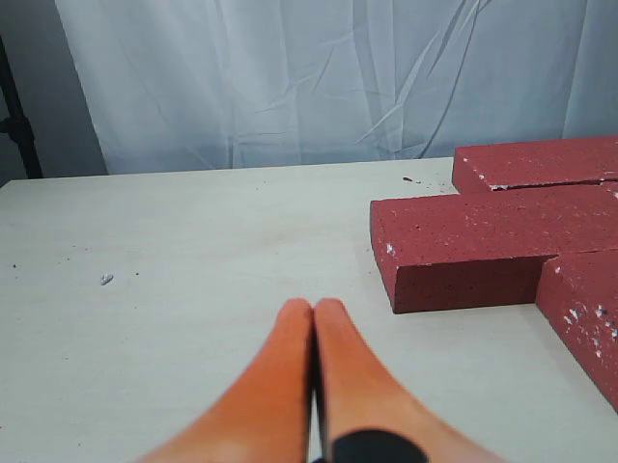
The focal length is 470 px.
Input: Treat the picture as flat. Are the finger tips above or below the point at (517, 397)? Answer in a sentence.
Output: In the picture, the finger tips are above the point at (517, 397).
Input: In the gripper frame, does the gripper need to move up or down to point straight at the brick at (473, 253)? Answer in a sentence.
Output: You'd move down.
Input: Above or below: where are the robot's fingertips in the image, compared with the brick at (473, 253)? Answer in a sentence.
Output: The robot's fingertips appear below the brick at (473, 253) in the image.
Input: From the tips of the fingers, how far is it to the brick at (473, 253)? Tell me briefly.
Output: 30.7 centimetres away.
